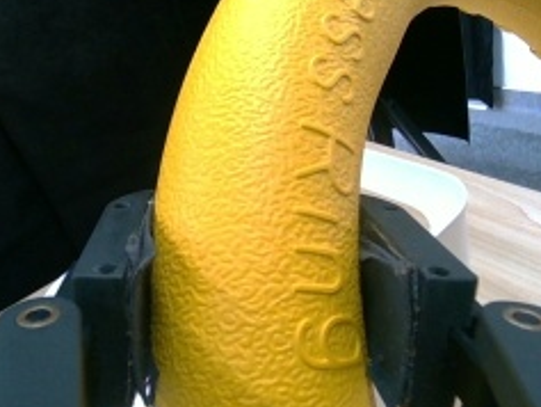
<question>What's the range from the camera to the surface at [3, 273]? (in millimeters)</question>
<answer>Close to 1310 millimeters.</answer>
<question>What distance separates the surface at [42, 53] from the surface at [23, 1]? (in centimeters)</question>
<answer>13.0 centimeters</answer>
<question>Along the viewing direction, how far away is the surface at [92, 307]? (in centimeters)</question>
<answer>7.1 centimeters, roughly.</answer>
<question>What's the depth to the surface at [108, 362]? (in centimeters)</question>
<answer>7.3 centimeters, roughly.</answer>
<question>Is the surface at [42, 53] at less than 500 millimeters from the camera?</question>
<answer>No</answer>
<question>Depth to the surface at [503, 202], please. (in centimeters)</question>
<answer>51.8 centimeters, roughly.</answer>
